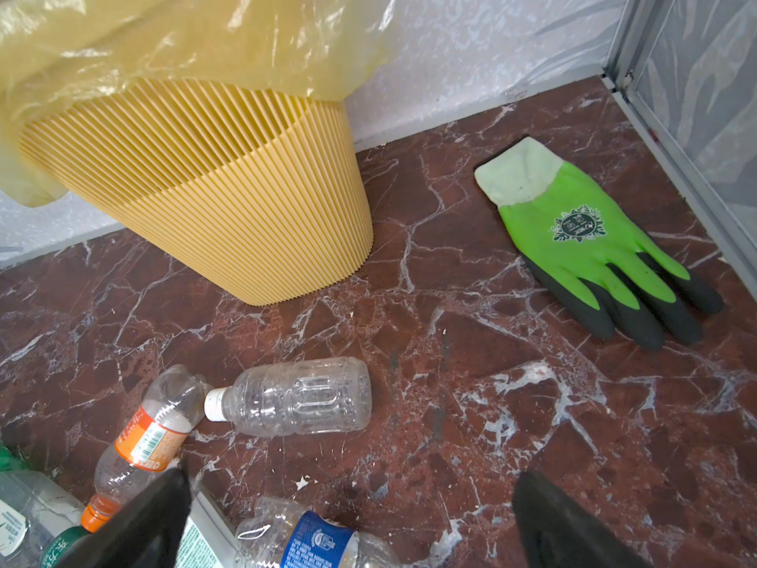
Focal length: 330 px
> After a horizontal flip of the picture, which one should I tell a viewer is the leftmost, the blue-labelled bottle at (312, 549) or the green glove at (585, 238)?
The green glove
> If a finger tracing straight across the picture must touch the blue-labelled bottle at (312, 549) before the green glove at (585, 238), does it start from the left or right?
Left
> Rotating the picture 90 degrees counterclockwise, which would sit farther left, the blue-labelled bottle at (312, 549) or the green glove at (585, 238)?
The green glove
